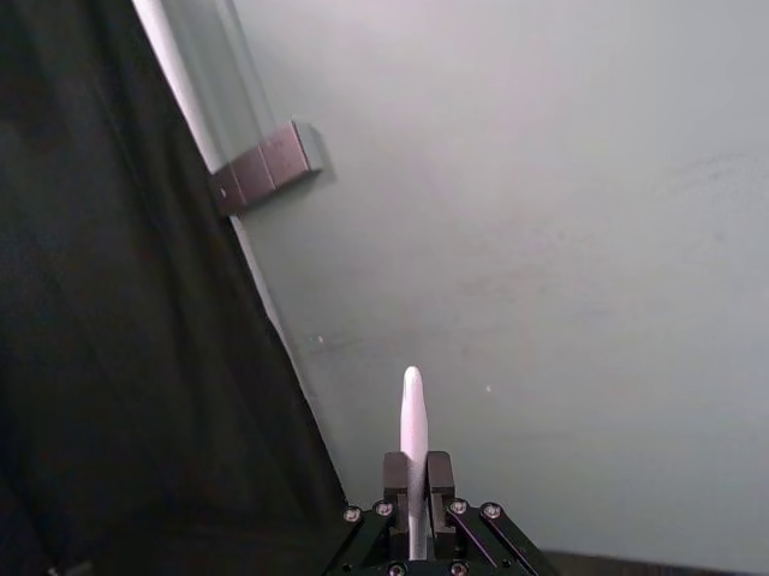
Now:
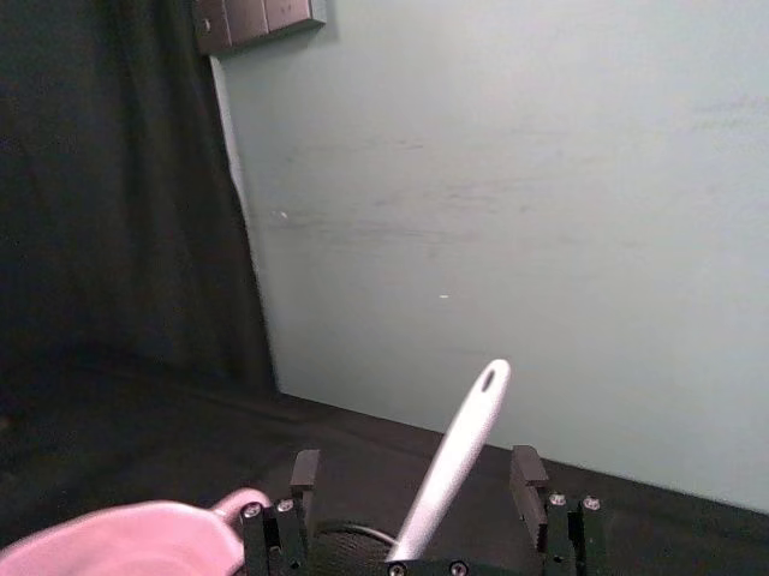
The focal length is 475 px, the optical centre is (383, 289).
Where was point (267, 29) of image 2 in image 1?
[273, 185]
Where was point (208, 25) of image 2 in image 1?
[224, 193]
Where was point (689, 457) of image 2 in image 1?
out of view
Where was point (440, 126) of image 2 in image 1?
[443, 233]
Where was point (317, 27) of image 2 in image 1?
[316, 173]
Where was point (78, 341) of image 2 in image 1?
[154, 501]
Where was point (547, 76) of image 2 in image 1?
[526, 171]
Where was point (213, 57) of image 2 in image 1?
[233, 217]
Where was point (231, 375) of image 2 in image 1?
[301, 503]
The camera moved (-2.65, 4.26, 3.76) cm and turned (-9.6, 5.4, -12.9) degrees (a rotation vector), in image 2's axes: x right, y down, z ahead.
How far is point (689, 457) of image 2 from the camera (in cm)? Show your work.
Same point in image 1: out of view, so can't triangulate
Estimated depth ≈ 62.9 cm
